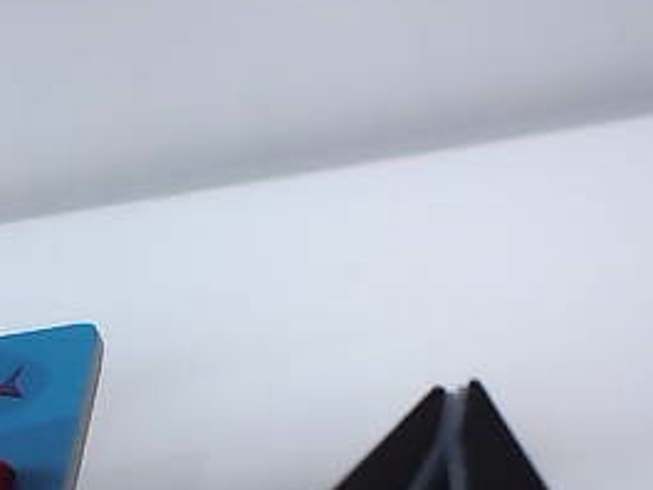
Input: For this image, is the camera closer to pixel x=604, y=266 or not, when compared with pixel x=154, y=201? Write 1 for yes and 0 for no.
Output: 1
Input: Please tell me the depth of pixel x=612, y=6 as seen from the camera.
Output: 541 mm.
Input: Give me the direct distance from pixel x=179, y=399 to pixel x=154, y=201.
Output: 206 mm.
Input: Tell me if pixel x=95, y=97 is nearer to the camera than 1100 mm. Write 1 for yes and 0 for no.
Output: 1
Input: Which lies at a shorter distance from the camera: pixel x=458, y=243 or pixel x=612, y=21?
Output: Pixel x=458, y=243.
